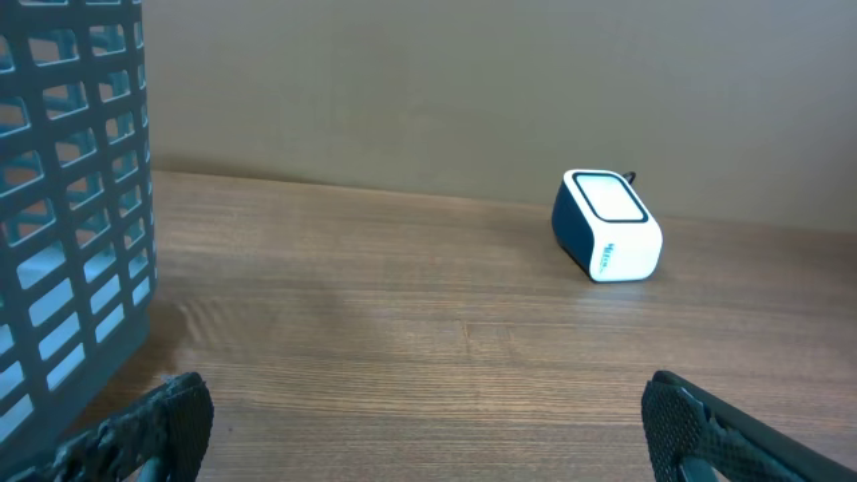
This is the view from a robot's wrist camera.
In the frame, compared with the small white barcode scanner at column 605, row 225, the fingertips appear lower.
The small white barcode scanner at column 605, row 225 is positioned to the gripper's right.
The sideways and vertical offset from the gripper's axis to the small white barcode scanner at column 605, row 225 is 18.6 centimeters right and 11.4 centimeters down.
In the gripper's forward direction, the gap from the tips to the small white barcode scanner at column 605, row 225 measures 34.8 centimeters.
